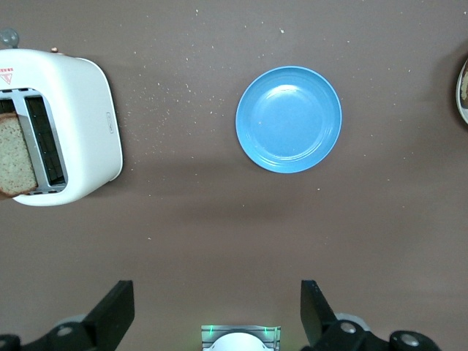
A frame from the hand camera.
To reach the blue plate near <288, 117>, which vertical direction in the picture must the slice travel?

Up

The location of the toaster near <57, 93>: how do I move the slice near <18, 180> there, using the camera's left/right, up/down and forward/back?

Right 5.5 cm; up 11.9 cm; back 0.3 cm

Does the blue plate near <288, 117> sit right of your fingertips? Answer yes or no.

Yes

